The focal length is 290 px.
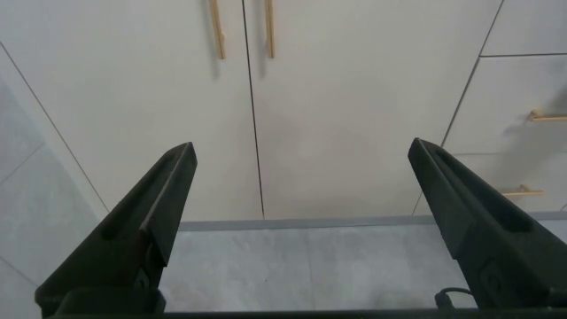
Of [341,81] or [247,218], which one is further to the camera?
[247,218]

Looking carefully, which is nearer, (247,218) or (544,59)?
(544,59)

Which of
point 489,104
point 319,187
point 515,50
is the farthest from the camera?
point 319,187

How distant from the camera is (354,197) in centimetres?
71.4

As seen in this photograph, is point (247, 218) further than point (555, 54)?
Yes

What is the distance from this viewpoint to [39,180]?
56.9cm

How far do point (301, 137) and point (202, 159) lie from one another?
21.8 cm

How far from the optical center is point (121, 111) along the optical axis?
0.541 m

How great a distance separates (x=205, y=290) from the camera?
737mm

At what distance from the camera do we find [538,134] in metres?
0.603

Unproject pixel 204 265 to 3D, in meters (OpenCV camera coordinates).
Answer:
(-0.212, 0.278, 0.790)

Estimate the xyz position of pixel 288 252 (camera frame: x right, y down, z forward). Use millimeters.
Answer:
(20, 249, 818)

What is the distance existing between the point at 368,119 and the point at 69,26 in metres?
0.530

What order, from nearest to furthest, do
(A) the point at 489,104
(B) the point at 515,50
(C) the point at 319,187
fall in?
(B) the point at 515,50
(A) the point at 489,104
(C) the point at 319,187

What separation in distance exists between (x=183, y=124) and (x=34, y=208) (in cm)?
33.6

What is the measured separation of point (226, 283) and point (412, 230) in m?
0.561

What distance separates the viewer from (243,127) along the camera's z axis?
570 mm

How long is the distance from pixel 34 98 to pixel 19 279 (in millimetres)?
336

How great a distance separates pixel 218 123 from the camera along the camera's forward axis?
0.562 metres

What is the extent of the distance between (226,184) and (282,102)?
0.819 feet

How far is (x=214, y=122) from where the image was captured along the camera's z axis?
561 mm

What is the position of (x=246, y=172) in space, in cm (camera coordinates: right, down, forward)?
(-7.8, 1.8, 64.9)

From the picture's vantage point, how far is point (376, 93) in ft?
1.733
